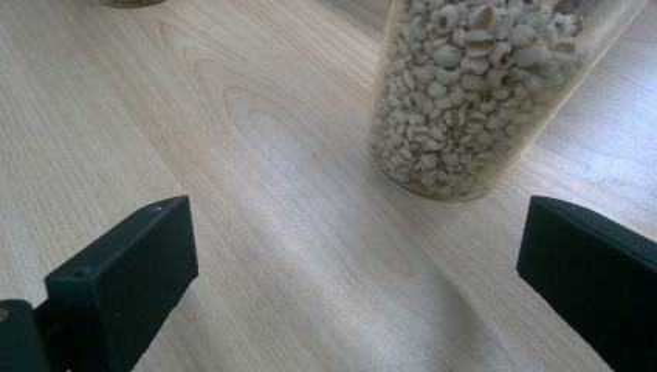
### What is the distance between the camera and the point at x=256, y=70 in inches?
About 6.2 inches

### The point at x=491, y=210 and the point at x=558, y=327: which of them is farther from the lens?
The point at x=491, y=210

### Find the distance between the point at x=242, y=155 and the camera. Answer in inches.
About 5.1 inches

### Which lies at the greater depth: the point at x=96, y=126 or the point at x=188, y=290?
The point at x=96, y=126

### Please report the distance between the lens and the point at x=126, y=75. Answer in inches.
About 6.1 inches

### how far between the point at x=242, y=155 and the point at x=256, y=70
Answer in inches.
About 2.0 inches

